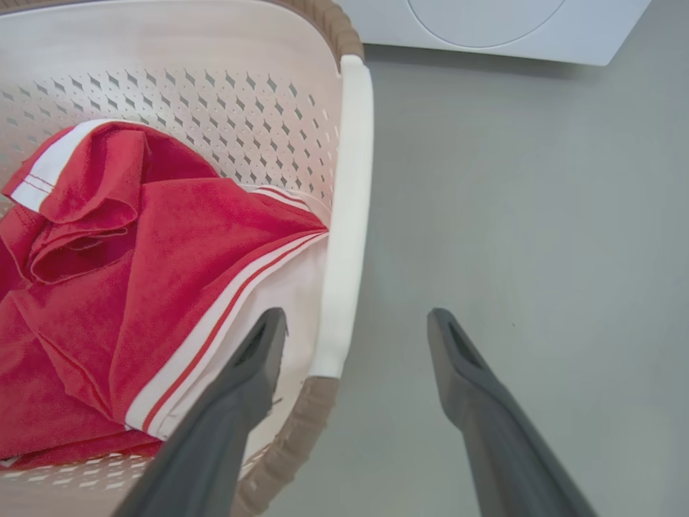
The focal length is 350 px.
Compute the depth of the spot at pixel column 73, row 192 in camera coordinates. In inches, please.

Roughly 7.5 in

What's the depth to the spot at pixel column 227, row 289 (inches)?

Roughly 7.3 in

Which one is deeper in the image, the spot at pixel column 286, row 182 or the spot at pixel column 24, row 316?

The spot at pixel column 286, row 182

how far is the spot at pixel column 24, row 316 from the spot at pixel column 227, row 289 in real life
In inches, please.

Roughly 4.0 in

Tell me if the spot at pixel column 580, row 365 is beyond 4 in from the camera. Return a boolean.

True

